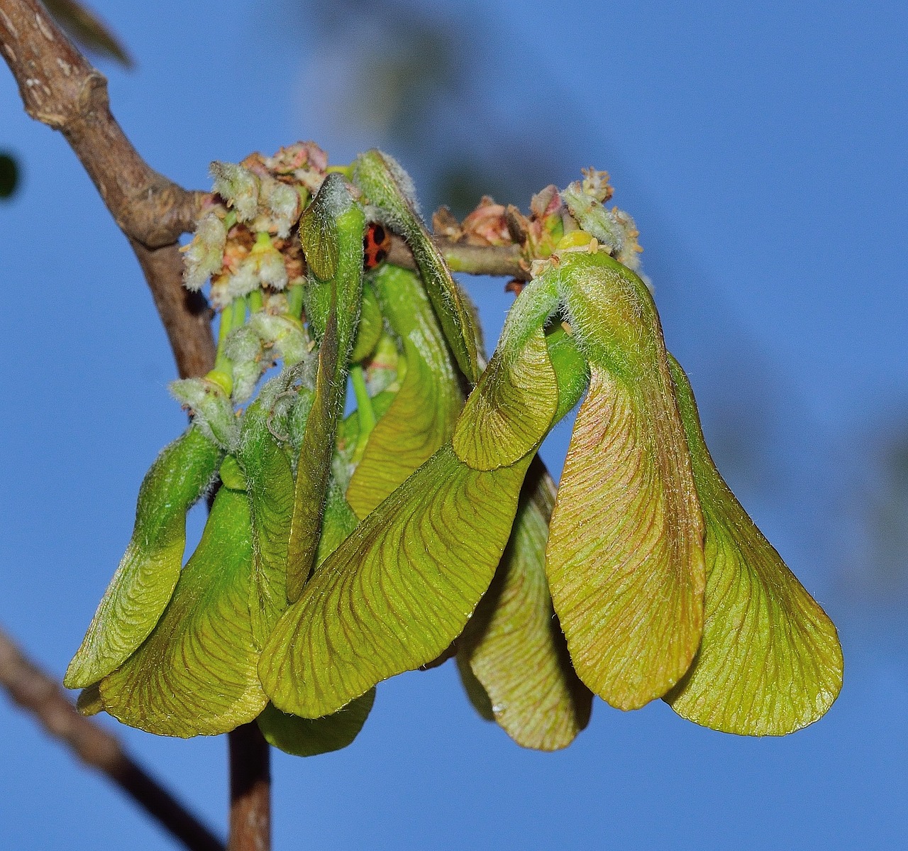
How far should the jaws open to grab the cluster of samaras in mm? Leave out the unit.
57
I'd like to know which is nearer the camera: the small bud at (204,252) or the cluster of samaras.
cluster of samaras
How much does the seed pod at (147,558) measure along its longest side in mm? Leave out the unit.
23
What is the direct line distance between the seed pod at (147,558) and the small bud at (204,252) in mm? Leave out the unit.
32
